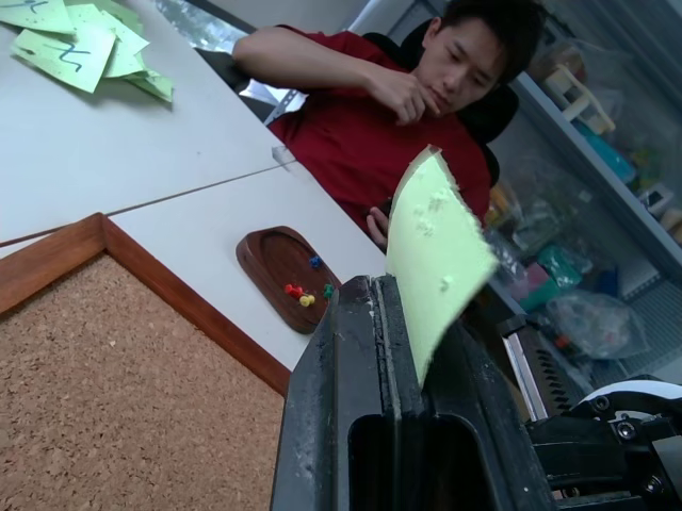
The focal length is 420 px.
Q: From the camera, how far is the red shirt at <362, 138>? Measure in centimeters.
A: about 80.7cm
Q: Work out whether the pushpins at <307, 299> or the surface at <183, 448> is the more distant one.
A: the pushpins at <307, 299>
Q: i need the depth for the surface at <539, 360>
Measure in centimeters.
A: about 17.1cm
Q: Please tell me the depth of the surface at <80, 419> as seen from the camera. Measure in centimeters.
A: about 17.1cm
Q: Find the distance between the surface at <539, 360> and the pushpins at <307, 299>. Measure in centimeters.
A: about 21.9cm
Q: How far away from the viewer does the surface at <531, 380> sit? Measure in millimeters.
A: about 167mm
